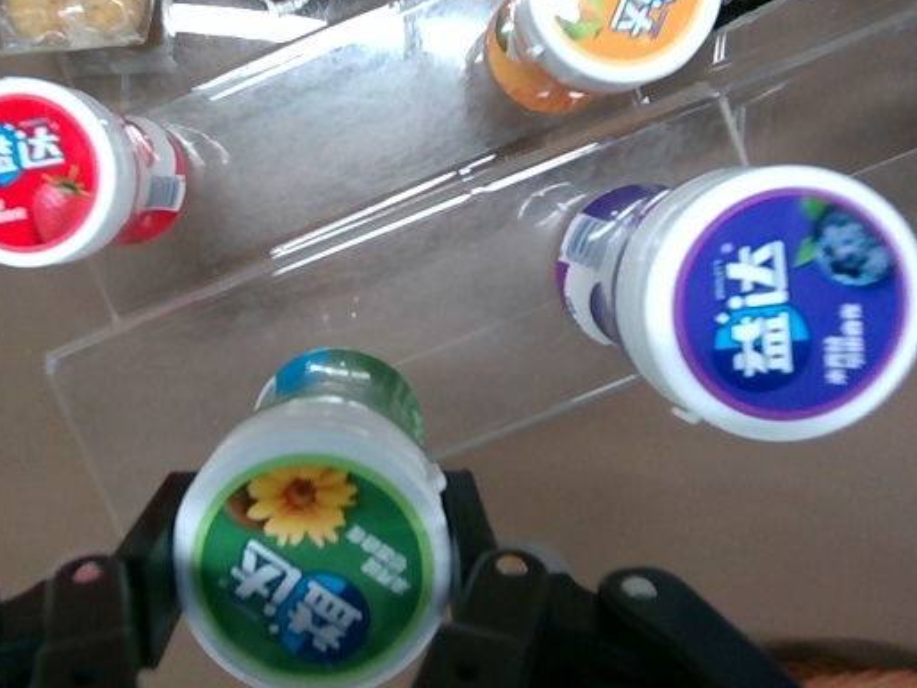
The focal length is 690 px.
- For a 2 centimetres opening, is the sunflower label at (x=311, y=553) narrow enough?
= Nope
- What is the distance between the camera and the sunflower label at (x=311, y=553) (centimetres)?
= 12.7
